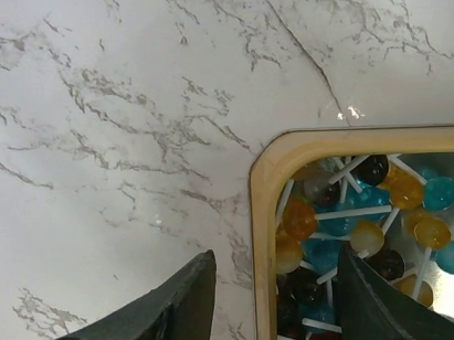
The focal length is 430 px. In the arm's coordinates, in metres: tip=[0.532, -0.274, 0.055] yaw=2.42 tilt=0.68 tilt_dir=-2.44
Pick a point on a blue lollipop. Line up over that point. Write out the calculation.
Blue lollipop: at (440, 189)
Going straight down, the gripper lands at: (275, 261)
Error right in the image ≈ 0.069 m
Error up in the image ≈ 0.020 m
Image right, in the arm's axes = (cos(yaw), sin(yaw)) = (cos(2.42), sin(2.42)) = (-0.751, 0.661)
Image up, in the arm's axes = (-sin(yaw), cos(yaw)) = (-0.661, -0.751)
Move = error right × image right + error up × image up = 0.069 × (-0.751, 0.661) + 0.020 × (-0.661, -0.751) = (-0.065, 0.031) m
New position = tip + move = (0.532, -0.274) + (-0.065, 0.031) = (0.467, -0.243) m
Distance to move = √((-0.065)² + 0.031²) = 0.072 m
Lined up already (within 0.02 m)? 0.072 ≥ 0.02, so no
